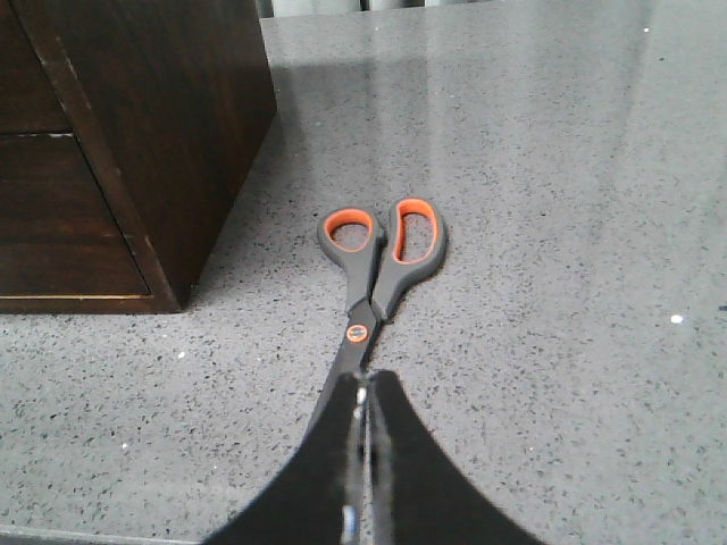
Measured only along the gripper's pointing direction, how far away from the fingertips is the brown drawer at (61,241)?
Approx. 177 millimeters
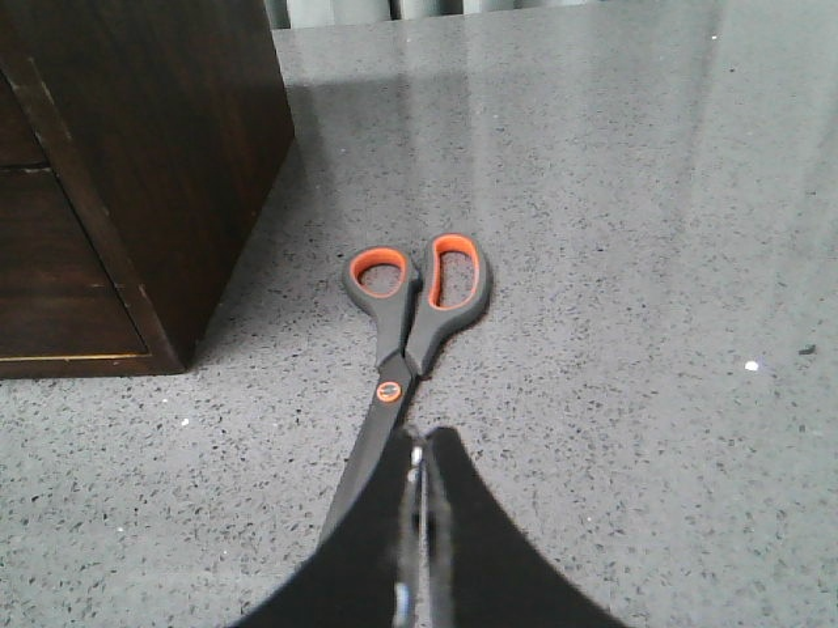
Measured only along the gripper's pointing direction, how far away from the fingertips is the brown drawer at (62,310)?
Approx. 175 millimeters
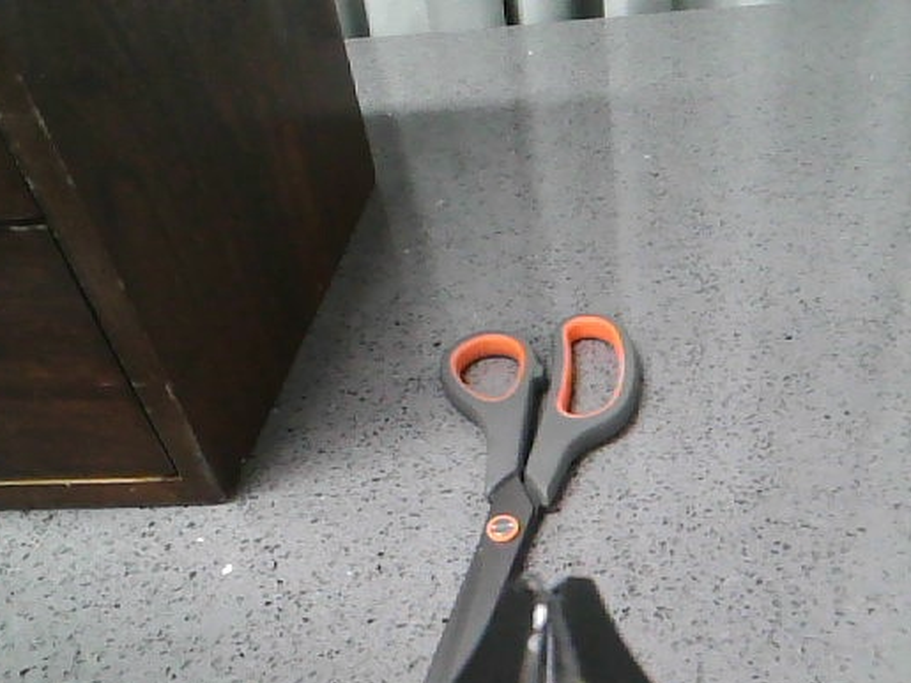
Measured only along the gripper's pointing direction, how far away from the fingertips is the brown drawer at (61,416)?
Approx. 176 millimeters
